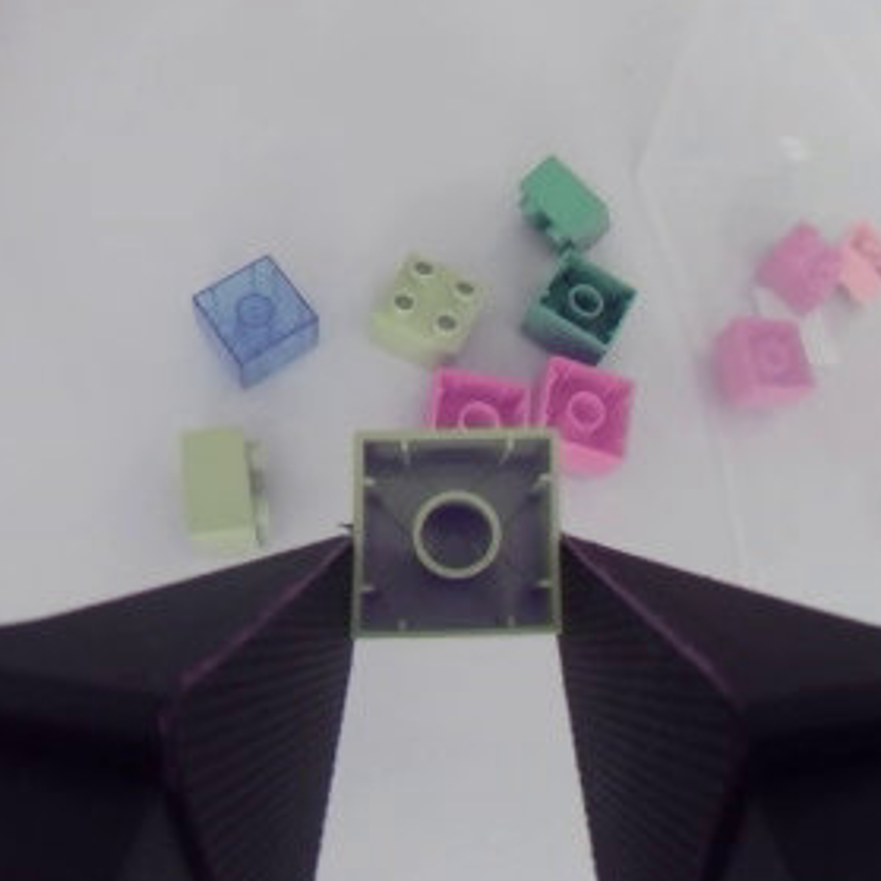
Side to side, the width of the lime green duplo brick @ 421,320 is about 31 mm.
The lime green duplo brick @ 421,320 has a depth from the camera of 243 mm.
